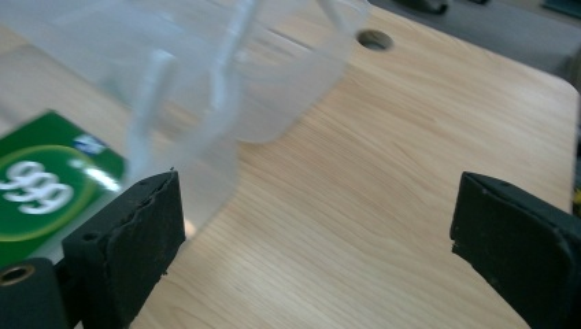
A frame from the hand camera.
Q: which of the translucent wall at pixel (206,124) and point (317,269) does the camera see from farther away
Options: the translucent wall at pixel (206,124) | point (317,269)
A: point (317,269)
